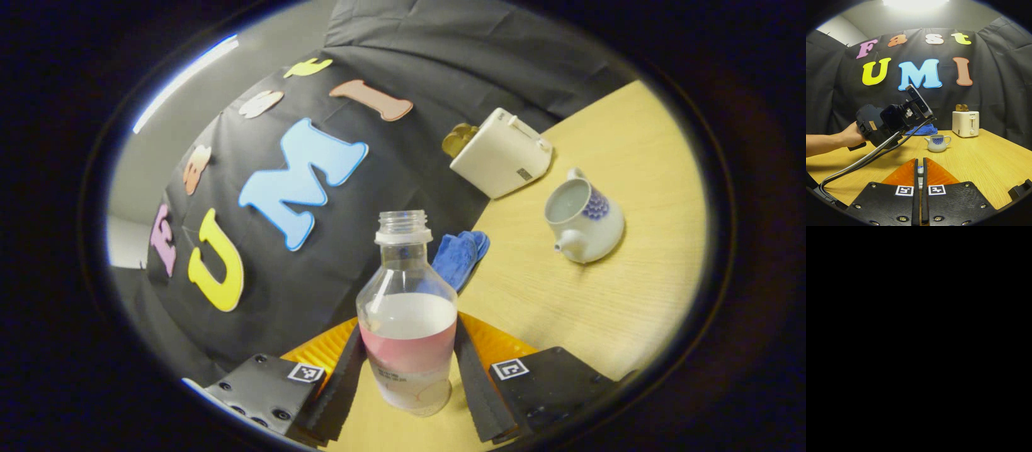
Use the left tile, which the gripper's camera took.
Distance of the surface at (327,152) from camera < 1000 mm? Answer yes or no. Yes.
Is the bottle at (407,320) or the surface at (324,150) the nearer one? I'd say the bottle at (407,320).
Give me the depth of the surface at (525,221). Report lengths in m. About 0.340 m.
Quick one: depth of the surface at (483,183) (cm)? Its depth is about 48.1 cm.
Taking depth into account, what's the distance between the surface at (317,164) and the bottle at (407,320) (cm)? approx 55.0 cm
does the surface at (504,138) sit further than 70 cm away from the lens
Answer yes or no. No.
